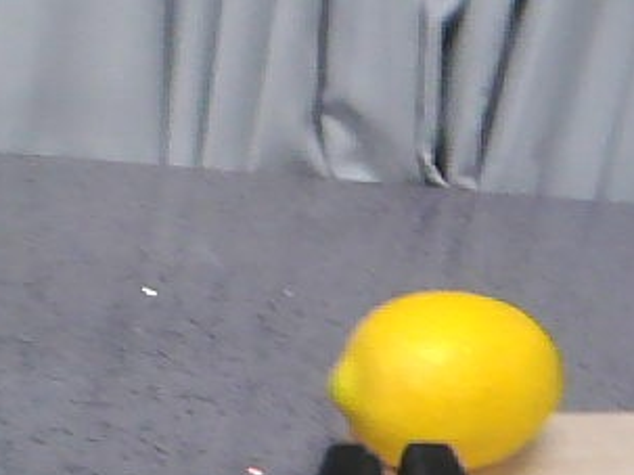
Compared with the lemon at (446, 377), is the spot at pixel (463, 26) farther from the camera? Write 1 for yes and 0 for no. 1
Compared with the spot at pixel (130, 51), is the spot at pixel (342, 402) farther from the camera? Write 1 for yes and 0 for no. 0
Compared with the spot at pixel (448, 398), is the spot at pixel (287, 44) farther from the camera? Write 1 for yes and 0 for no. 1
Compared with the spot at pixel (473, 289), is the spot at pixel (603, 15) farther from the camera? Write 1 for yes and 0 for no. 1
